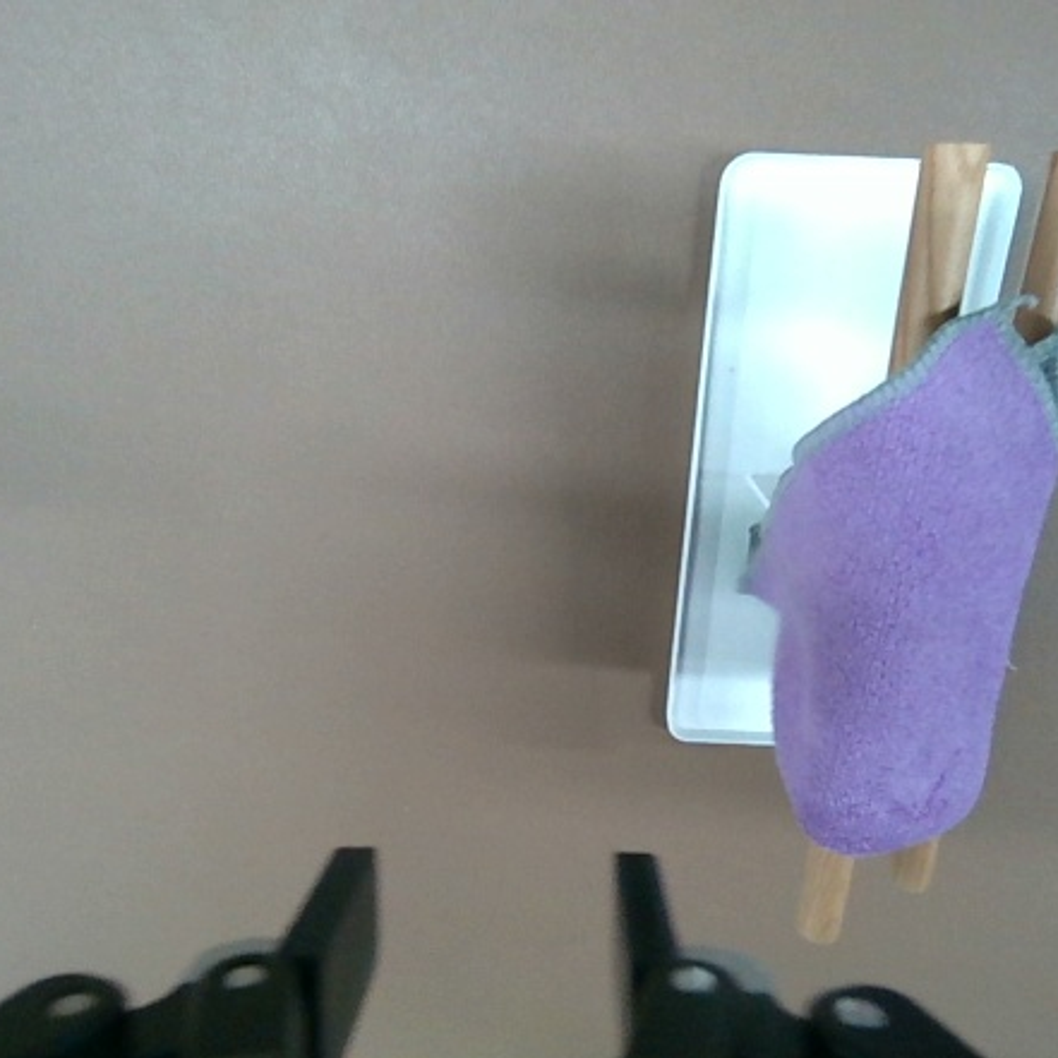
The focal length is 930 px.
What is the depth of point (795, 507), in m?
0.259
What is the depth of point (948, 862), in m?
0.455
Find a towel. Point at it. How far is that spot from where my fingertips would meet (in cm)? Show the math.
Where the fingertips would meet: pixel (493, 937), depth: about 16.4 cm
Towel: pixel (893, 557), depth: about 24.8 cm
Ahead = object depth - fingertip depth = 24.8 - 16.4 = 8.4 cm
Right of the fingertips: about 10.1 cm
Down from the fingertips: about -7.0 cm
Total distance = sqrt(ahead^2 + right^2 + down^2) = sqrt(8.4^2 + 10.1^2 + (-7.0)^2) = 14.9 cm
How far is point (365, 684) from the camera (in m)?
0.418
